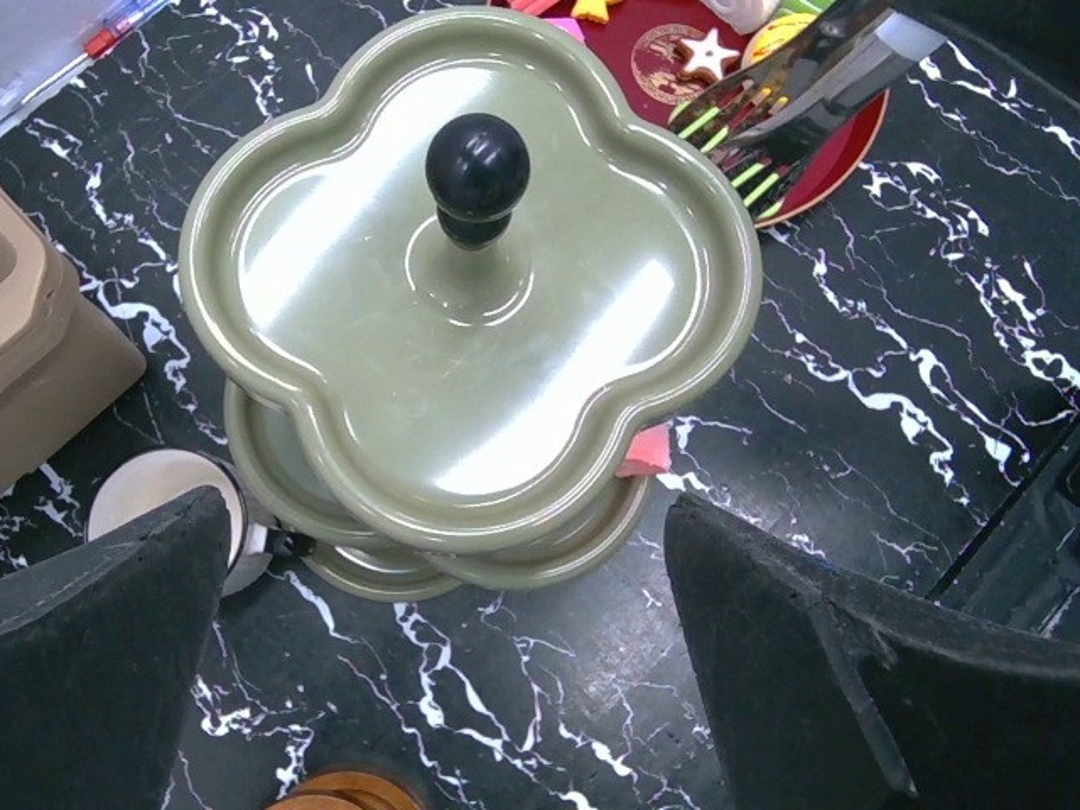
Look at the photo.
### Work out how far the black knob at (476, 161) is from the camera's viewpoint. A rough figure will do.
I'd say 19 centimetres.

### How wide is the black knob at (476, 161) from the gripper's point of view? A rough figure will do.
Around 3 centimetres across.

